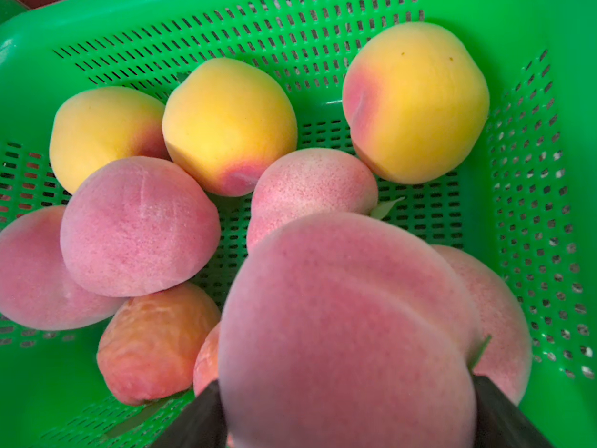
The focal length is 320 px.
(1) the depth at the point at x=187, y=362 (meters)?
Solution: 0.197 m
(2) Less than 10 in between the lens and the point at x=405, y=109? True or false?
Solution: True
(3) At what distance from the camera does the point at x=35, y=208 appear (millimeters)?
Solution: 273 mm
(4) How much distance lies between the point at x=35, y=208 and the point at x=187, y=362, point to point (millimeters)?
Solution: 173 mm
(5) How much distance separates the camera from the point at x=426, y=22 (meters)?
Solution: 0.171 m
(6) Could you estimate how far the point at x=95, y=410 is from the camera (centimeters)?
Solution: 25.1 cm
